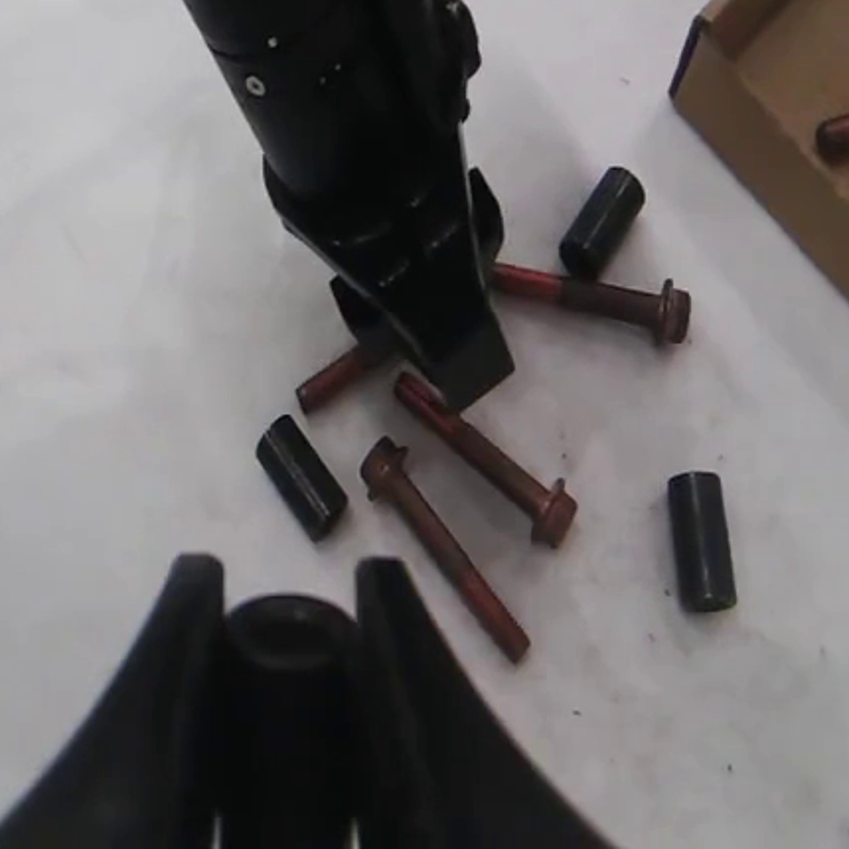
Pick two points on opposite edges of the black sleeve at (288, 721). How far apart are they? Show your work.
True span ≈ 1.3 cm
Endpoints: (229, 720), (357, 723)
Apparent span = sqrt((357 - 229)^2 + (723 - 720)^2) = 128 px
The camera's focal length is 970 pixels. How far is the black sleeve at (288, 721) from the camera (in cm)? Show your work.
Distance from the camera = focal length * true span / apparent span = 970 * 1.3 / 128 = 9.9 cm
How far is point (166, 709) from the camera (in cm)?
8.8
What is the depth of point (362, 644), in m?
0.103
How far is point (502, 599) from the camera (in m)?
0.296
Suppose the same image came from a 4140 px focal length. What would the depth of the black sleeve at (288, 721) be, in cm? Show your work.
Distance from the camera = focal length * true span / apparent span = 4140 * 1.3 / 128 = 42.0 cm
